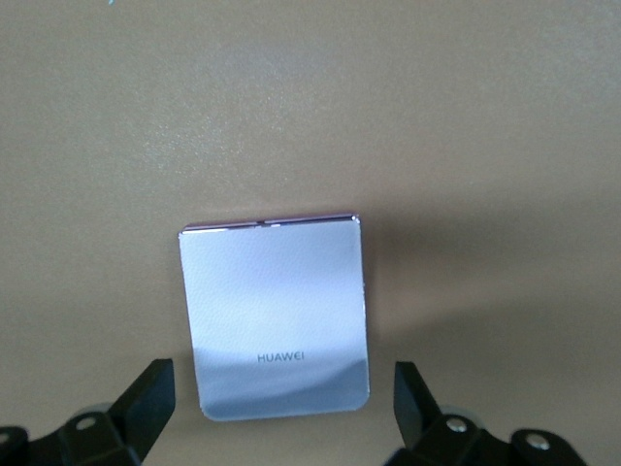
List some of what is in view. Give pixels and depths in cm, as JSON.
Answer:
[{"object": "phone", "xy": [276, 316], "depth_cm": 15.4}]

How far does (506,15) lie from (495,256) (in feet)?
0.334

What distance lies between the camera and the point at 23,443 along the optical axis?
10.1cm

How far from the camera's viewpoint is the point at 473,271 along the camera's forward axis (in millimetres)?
168

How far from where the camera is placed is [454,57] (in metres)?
0.157

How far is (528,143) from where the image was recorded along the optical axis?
0.160m

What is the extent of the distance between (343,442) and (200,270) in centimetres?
10.8

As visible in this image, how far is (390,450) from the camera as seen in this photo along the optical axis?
0.180m

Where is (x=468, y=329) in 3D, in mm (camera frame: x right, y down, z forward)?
(71, 44, 172)

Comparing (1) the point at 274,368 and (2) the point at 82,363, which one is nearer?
(1) the point at 274,368

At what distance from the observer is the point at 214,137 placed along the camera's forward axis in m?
0.163

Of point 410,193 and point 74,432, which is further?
point 410,193

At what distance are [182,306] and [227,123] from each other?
0.085m

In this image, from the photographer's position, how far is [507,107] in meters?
0.159

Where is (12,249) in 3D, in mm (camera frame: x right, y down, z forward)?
(-139, 7, 172)

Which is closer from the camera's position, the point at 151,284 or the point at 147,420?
the point at 147,420

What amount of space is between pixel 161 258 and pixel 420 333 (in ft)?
0.405

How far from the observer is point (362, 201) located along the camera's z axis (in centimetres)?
16.5
